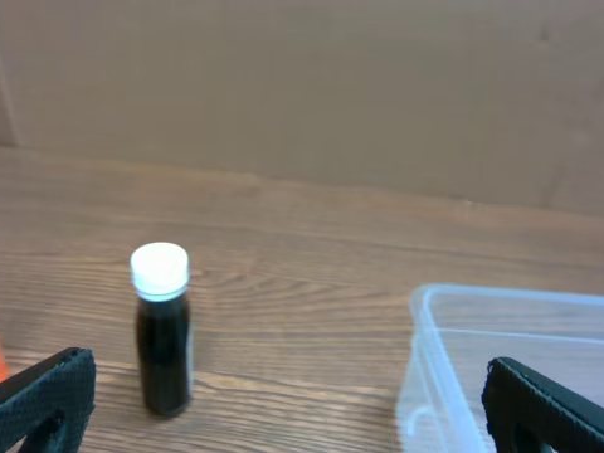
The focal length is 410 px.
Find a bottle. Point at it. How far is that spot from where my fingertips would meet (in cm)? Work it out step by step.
Where the fingertips would meet: pixel (284, 372), depth ≈ 9.5 cm
Bottle: pixel (159, 259), depth ≈ 22.7 cm
Ahead = object depth - fingertip depth = 22.7 - 9.5 = 13.2 cm
Right of the fingertips ≈ -7.1 cm
Down from the fingertips ≈ -1.6 cm
Total distance = √(ahead² + right² + down²) = √(13.2² + (-7.1)² + (-1.6)²) = 15.1 cm
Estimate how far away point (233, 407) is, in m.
0.275
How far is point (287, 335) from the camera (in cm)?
33.9
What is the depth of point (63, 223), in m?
0.455
